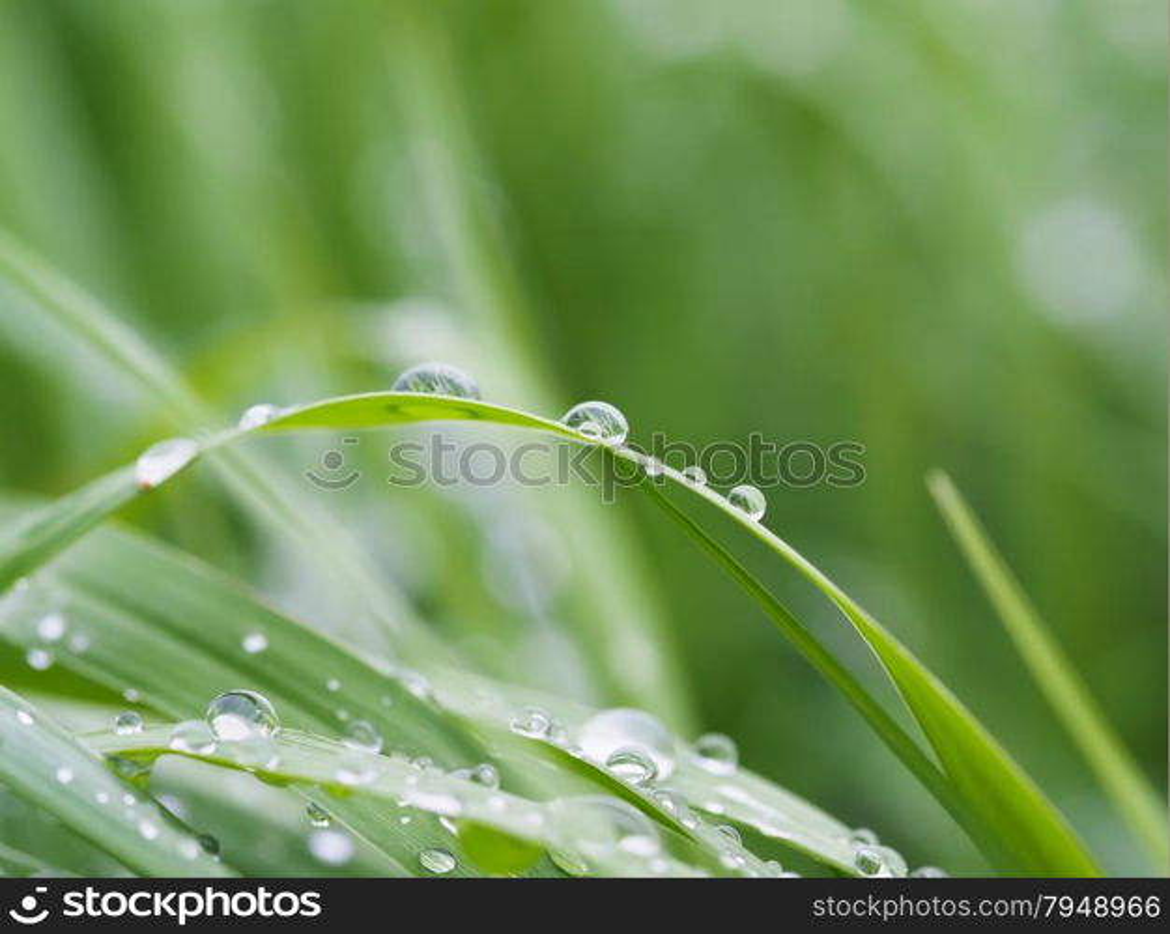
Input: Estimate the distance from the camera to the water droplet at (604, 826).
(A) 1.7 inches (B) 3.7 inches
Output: B
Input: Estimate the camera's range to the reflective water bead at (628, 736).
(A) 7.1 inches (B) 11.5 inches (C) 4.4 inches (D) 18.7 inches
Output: C
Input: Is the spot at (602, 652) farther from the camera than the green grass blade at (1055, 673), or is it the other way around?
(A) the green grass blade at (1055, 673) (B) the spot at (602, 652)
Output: B
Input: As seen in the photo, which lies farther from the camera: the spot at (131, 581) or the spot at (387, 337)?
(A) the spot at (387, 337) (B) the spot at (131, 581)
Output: A
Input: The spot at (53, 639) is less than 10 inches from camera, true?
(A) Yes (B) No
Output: A
